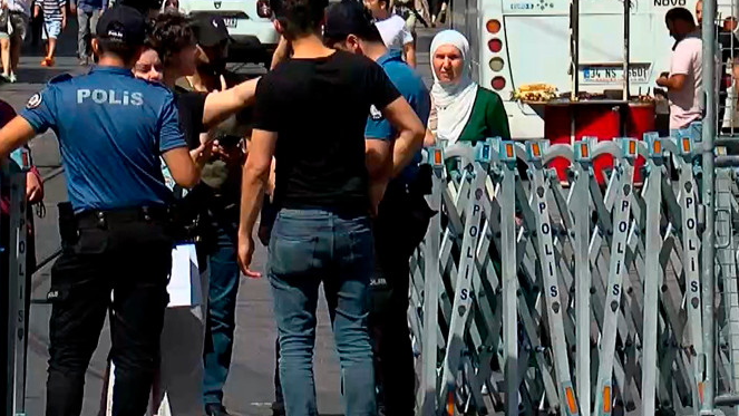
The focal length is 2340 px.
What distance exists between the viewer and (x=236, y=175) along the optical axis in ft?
31.1

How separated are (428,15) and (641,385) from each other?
42270 millimetres

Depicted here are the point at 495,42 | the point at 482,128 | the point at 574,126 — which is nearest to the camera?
the point at 482,128

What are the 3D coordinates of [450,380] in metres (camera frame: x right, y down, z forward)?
(0.32, 0.68, 9.23)

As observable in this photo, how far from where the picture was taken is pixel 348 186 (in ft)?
27.2

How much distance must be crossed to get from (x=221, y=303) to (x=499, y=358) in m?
1.19

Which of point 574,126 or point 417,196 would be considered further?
point 574,126

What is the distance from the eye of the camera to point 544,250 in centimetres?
921

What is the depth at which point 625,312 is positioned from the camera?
9.35 meters

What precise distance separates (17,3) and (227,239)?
853 inches

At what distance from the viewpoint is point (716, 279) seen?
9.17 metres

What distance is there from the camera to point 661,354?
372 inches

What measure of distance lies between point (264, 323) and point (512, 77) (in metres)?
10.8

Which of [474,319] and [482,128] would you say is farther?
[482,128]

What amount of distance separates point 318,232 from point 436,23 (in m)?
43.1

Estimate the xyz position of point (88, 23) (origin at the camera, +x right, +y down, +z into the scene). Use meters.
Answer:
(-4.18, -2.73, 34.80)

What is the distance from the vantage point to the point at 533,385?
9.38 m

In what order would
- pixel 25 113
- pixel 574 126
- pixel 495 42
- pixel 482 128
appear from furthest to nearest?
pixel 495 42 > pixel 574 126 > pixel 482 128 > pixel 25 113

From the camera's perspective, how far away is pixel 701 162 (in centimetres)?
917

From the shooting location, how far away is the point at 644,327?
9.31 metres

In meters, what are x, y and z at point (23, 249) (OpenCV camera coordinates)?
(-1.25, 0.15, 8.47)

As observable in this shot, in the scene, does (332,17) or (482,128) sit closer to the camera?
(332,17)

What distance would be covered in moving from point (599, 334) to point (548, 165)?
704mm
